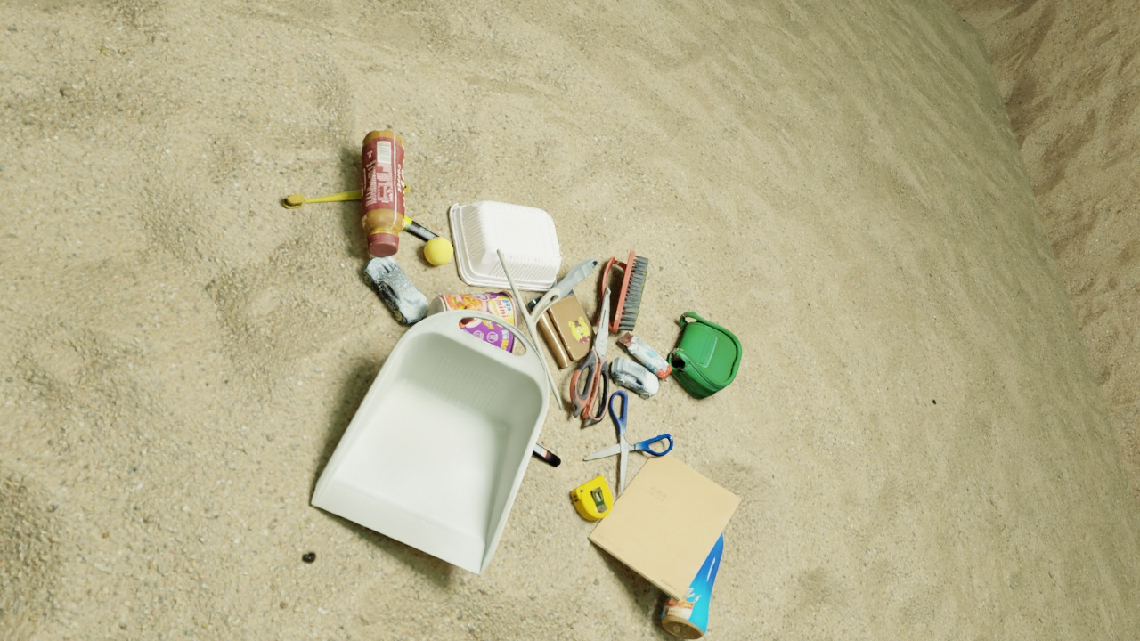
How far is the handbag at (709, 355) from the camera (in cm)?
137.7
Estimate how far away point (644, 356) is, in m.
1.307
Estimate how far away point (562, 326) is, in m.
1.231
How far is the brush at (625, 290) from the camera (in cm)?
132.9
